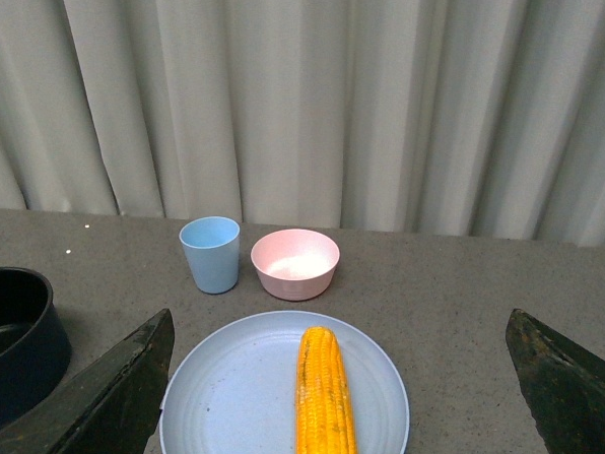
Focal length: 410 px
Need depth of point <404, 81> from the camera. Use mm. Around 572 mm
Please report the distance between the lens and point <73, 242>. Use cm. Around 66.3 cm
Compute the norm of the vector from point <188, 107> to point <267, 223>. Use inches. Around 9.3 in
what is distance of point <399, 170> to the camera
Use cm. Around 64.1 cm
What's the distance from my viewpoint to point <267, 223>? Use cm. Around 72.0 cm
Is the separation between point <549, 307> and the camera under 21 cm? No
